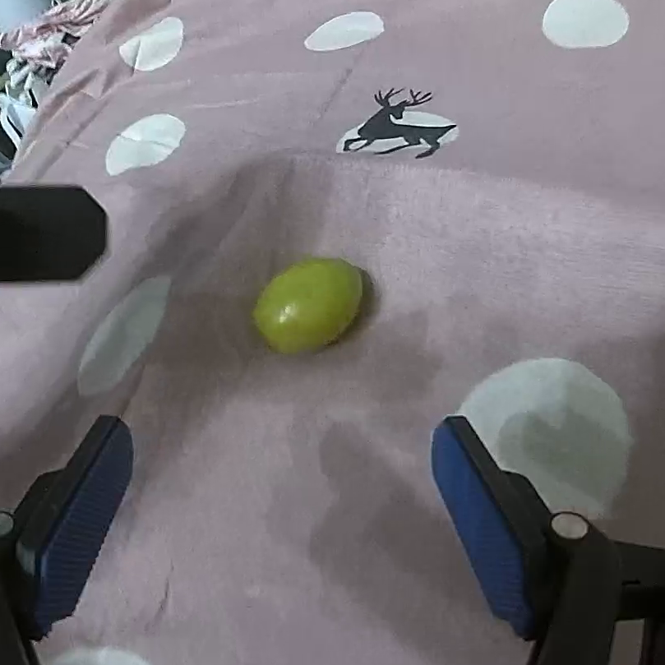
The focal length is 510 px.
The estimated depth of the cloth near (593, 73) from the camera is 25.9 centimetres.
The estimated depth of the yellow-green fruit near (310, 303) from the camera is 19.6 centimetres.
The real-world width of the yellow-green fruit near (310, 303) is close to 4.6 centimetres.
